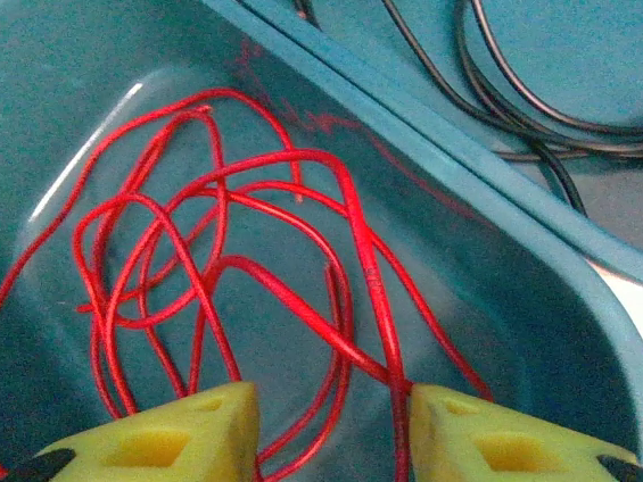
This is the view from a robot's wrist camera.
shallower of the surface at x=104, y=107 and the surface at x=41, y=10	surface at x=41, y=10
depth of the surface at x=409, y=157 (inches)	3.9
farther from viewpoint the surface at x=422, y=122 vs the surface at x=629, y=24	surface at x=629, y=24
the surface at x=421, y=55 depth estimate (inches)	6.5
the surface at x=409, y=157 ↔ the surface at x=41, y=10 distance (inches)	6.2
